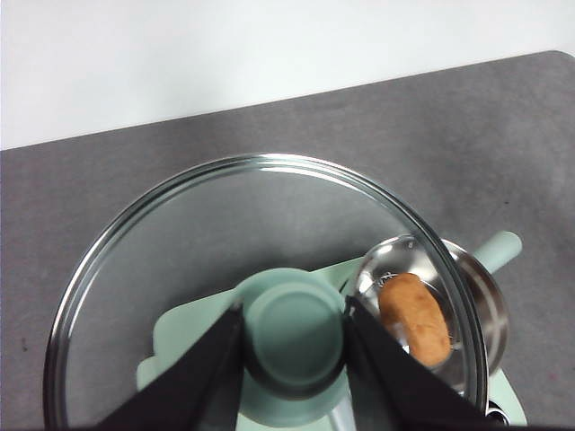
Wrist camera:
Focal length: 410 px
Prompt: Does the spot at 182,174 appear deeper in the image than the spot at 345,17? (yes/no)
Response: no

Prompt: Work out how far the spot at 190,358 is from the camera's viewpoint. Use mm. Leave out the unit.
Response: 88

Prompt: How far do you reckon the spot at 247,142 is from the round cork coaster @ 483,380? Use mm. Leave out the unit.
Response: not in the image

